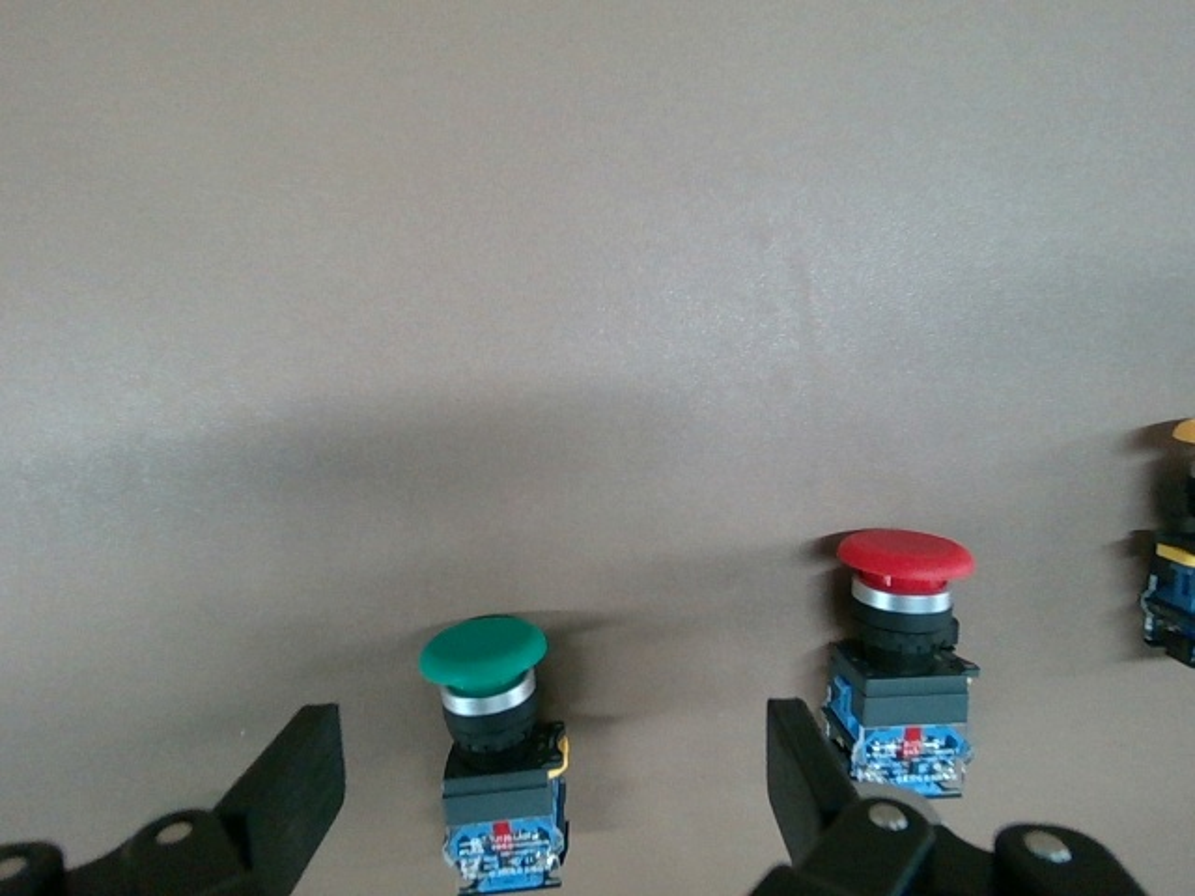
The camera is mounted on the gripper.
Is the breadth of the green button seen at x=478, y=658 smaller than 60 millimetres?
Yep.

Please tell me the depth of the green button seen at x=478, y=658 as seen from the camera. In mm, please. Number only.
214

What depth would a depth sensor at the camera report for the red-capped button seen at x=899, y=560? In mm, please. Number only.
209

